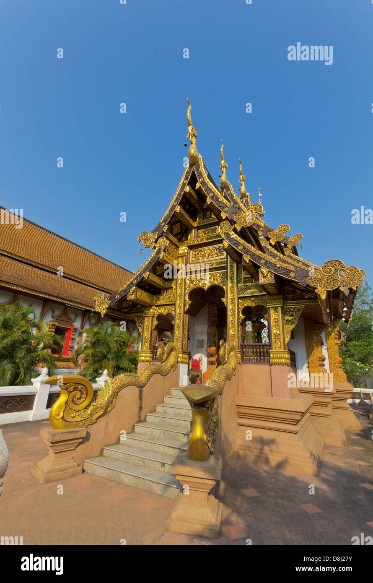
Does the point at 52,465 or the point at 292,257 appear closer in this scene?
the point at 52,465

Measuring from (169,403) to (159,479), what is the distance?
2518mm

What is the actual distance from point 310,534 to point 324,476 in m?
2.17

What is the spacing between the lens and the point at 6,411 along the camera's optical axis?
760cm

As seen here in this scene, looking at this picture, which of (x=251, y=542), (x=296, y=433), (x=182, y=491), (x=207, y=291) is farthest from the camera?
(x=207, y=291)

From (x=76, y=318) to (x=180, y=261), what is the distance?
847 cm

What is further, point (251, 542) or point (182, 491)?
point (182, 491)

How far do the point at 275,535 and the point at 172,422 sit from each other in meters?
2.89

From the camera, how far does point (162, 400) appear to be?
6.30 meters

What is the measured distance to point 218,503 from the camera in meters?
3.10

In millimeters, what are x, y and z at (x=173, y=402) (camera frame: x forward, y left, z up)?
(6180, 329, -2753)

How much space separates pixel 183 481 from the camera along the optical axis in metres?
2.88

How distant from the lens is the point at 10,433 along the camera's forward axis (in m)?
6.39

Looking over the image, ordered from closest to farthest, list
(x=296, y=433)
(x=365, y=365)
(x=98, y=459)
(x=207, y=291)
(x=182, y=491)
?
1. (x=182, y=491)
2. (x=98, y=459)
3. (x=296, y=433)
4. (x=207, y=291)
5. (x=365, y=365)

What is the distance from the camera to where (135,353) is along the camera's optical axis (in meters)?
12.8

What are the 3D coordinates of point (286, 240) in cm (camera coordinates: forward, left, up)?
(727, -293, 148)

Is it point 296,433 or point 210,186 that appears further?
point 210,186

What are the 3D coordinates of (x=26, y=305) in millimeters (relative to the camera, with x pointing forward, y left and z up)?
(11656, 7519, -641)

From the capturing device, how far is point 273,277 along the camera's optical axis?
5.60 meters

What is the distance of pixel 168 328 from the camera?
1214cm

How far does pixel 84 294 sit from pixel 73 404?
1118 cm

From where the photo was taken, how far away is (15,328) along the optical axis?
9.21m

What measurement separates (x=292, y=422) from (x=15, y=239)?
1575 cm
